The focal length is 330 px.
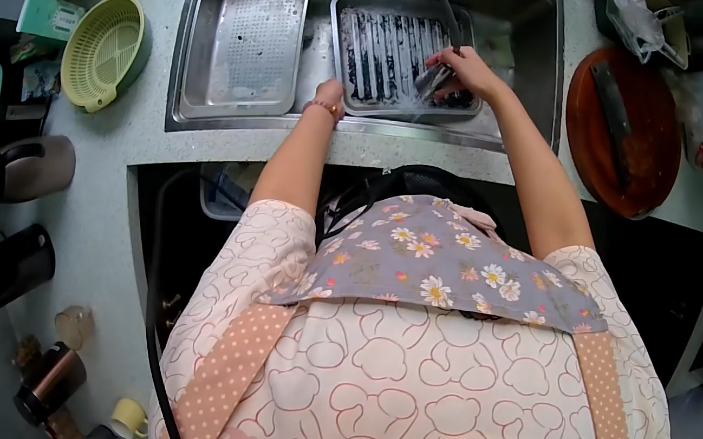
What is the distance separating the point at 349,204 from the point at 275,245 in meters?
0.20

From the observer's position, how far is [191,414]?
13.5 cm

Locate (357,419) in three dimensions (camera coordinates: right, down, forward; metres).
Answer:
(0.002, 0.103, 0.149)

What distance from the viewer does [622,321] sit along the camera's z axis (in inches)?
8.65

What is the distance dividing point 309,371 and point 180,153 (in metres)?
0.54

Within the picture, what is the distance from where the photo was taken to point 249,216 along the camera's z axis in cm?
32.6

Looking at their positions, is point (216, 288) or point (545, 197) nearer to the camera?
point (216, 288)

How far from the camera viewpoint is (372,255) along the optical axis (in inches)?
8.40

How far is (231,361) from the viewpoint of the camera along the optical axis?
6.24 inches

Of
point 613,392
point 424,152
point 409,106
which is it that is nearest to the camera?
point 613,392

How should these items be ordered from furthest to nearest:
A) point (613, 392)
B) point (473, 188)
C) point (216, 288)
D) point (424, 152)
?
point (424, 152)
point (473, 188)
point (216, 288)
point (613, 392)

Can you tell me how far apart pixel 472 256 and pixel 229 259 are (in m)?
0.19

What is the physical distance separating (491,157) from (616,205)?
13.40 inches

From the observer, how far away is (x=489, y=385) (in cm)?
16.3

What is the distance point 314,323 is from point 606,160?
680 mm

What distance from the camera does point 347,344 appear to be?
178 mm

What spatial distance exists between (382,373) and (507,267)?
117 mm

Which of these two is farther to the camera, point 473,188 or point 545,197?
point 473,188

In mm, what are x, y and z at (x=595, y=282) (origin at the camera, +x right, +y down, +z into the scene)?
(237, 54, 256)

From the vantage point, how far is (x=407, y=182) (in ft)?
1.72

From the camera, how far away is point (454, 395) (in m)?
0.16

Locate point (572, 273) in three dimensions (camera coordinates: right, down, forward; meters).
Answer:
(0.223, 0.049, 0.281)
